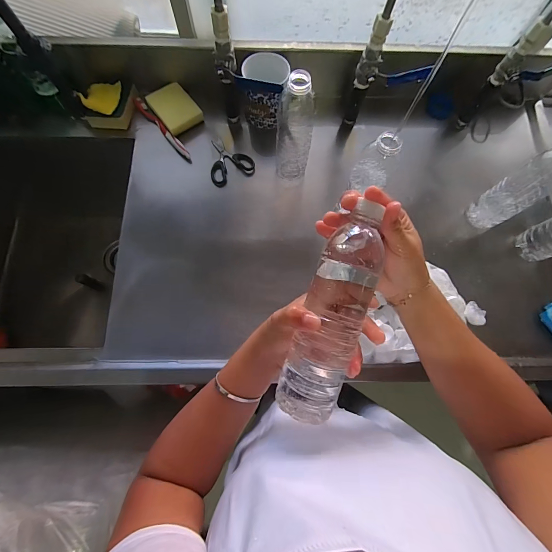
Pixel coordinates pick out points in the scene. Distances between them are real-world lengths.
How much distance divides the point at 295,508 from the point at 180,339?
0.364m

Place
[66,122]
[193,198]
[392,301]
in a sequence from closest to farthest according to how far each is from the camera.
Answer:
1. [392,301]
2. [193,198]
3. [66,122]

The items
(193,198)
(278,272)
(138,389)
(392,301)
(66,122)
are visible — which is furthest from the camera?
(138,389)

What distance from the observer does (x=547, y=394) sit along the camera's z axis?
83.8cm

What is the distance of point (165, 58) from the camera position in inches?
23.27

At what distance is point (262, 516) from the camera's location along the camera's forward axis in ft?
0.688

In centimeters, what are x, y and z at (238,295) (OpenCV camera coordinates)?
(-6.6, 3.5, 51.9)

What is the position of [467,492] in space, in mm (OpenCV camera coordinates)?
(152, 172, 232)

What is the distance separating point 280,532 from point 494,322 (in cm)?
51.8

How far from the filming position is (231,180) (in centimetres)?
59.6

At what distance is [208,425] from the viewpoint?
32.6 centimetres

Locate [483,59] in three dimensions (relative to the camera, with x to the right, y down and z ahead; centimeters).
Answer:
(40.6, -42.4, 57.1)

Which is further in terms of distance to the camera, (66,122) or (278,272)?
(66,122)

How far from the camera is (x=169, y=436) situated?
0.329 m

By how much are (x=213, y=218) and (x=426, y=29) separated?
589 mm

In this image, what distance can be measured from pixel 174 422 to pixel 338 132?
0.665 meters

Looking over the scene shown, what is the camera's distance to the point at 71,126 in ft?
2.155

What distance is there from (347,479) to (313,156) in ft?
2.170

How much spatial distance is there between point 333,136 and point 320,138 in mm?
30

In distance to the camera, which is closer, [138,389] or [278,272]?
[278,272]

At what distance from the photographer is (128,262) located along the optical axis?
529mm

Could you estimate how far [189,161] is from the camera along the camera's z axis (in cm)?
60.5

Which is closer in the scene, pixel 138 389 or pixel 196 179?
pixel 196 179
